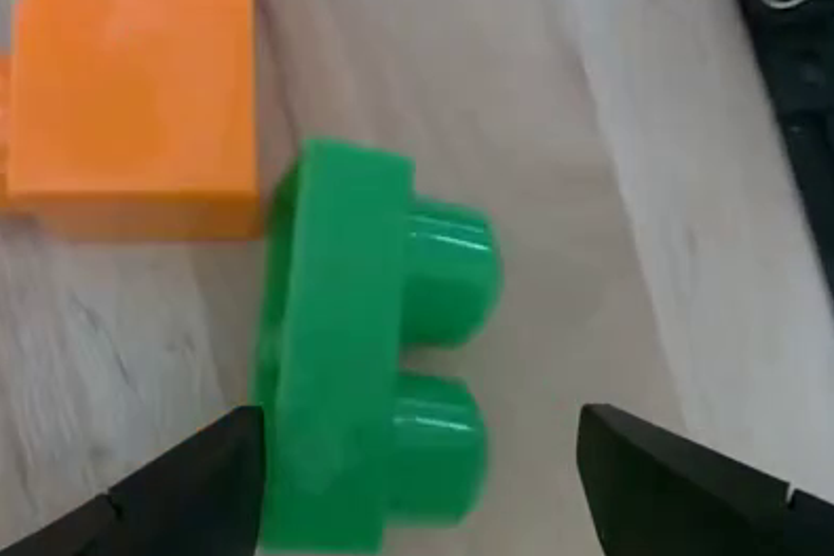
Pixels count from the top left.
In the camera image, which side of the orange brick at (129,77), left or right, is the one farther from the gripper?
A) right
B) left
B
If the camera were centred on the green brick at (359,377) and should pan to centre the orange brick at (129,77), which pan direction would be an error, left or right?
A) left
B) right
B
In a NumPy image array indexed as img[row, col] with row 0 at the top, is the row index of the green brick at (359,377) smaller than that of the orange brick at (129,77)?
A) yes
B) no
B
